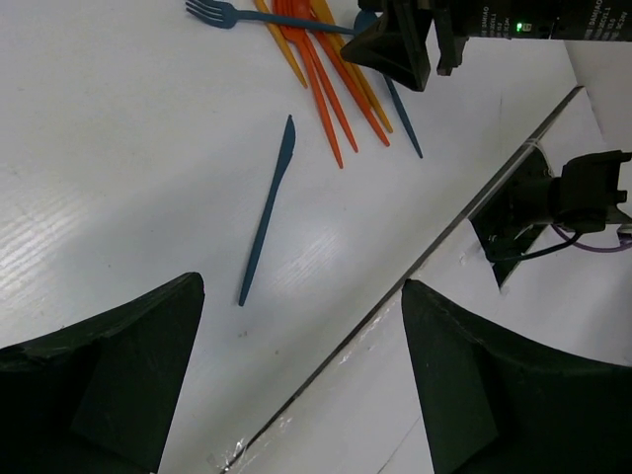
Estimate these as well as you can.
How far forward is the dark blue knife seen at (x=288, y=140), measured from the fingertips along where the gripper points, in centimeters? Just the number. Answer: 23.4
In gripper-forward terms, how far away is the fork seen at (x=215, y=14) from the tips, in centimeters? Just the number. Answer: 28.8
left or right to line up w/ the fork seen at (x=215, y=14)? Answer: left
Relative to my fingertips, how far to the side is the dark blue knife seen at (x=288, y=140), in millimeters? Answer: left 23
